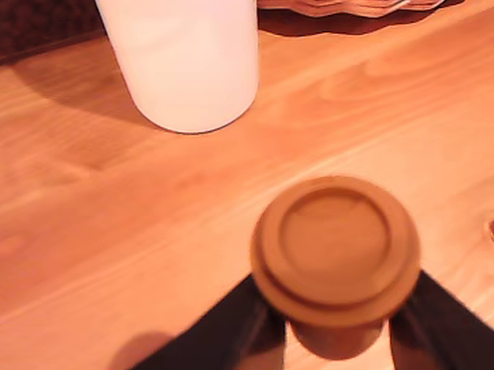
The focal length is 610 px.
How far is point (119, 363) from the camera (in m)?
0.254
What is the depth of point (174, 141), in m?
0.306
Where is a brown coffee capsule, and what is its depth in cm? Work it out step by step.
Location: (336, 241)
Endpoints: (276, 198), (391, 314)
Size in the image = √((391 − 276)² + (314 − 198)²) = 163 px
Actual size ≈ 2.5 cm
Distance = focal length × actual size ÷ size in the image = 610 × 2.5 ÷ 163 = 9.4 cm
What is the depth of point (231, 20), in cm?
24.8
